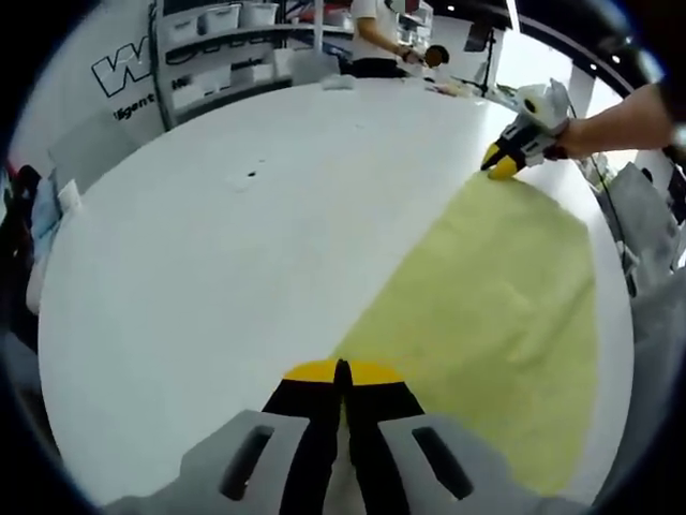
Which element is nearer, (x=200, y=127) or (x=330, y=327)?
(x=330, y=327)

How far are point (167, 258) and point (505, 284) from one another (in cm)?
29.9

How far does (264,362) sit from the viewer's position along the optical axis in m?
0.120

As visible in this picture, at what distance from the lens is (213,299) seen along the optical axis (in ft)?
0.472

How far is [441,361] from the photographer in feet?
0.383

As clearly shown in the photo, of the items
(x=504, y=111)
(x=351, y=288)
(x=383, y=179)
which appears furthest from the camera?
(x=504, y=111)

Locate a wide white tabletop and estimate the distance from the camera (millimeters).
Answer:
(214, 248), 175 millimeters

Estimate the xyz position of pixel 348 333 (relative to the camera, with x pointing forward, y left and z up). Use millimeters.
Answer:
(131, -1, -45)

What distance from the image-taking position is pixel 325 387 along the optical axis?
0.076 m

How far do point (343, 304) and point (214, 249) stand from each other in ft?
0.396

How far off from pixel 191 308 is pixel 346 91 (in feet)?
2.560

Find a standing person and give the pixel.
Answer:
(375, 38)

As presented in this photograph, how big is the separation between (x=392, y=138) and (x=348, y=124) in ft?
0.313

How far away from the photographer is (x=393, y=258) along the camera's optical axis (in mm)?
172

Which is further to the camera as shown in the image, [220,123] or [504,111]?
[504,111]

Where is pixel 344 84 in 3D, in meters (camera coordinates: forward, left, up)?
(0.667, 0.010, 0.638)

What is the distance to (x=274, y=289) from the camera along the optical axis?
6.01 inches

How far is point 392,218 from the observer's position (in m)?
0.202

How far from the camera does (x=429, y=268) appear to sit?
161 millimetres

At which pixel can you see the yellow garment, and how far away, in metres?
(504, 311), 0.138 metres
